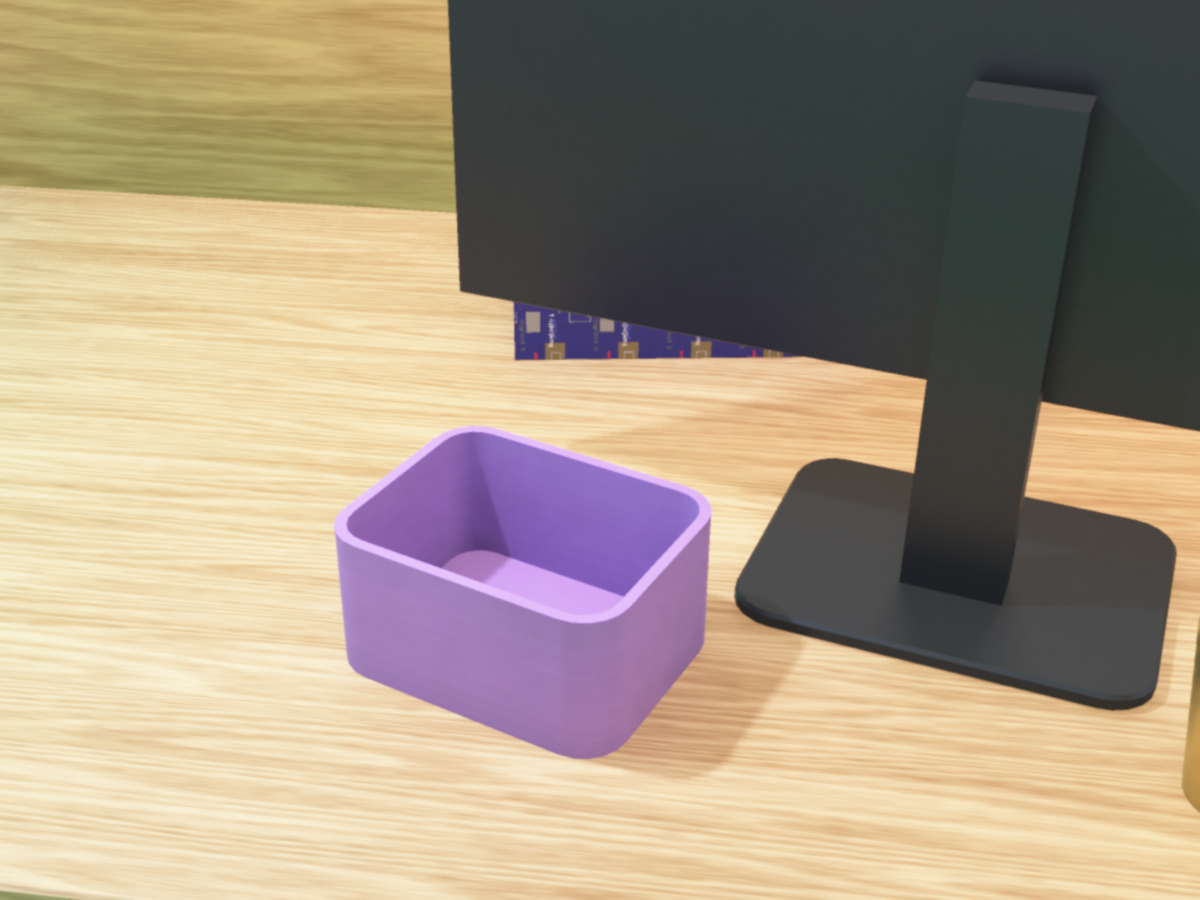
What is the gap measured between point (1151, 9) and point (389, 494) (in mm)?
424

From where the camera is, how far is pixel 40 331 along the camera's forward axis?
1.103 m

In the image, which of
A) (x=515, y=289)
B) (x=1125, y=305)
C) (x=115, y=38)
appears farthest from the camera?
(x=115, y=38)

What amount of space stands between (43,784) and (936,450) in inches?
18.16

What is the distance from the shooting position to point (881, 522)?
886 mm

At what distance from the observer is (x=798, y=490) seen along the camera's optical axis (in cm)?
91.4

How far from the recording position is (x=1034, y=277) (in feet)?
2.379

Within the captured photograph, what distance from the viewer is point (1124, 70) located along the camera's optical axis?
2.266ft

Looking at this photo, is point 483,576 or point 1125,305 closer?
point 1125,305

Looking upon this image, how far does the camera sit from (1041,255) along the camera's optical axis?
71.9 centimetres

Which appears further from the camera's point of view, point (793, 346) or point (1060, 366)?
point (793, 346)

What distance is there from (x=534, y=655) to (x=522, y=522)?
149mm

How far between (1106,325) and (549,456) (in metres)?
0.287

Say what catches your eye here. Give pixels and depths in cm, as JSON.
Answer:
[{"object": "bin", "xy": [538, 553], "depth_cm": 85.2}]

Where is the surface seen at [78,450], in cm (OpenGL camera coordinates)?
(-32.5, 0.0, -96.5)

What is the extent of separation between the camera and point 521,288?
2.854 ft

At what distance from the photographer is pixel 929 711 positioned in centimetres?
76.2

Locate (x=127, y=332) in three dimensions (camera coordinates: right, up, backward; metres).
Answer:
(-0.337, 0.084, -1.103)
